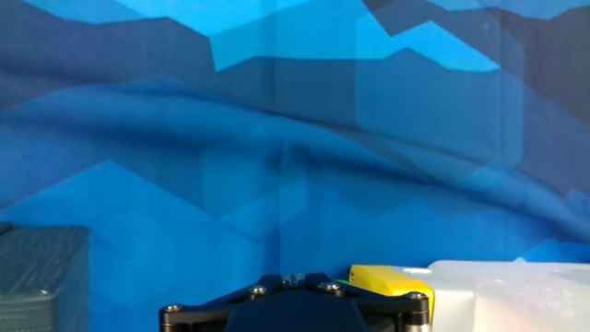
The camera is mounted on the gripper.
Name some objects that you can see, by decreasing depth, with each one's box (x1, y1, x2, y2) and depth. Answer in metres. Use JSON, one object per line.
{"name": "yellow plastic object", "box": [349, 265, 435, 321], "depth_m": 0.292}
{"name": "white plastic container", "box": [428, 261, 590, 332], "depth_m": 0.276}
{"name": "dark gray box", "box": [0, 224, 88, 332], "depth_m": 0.176}

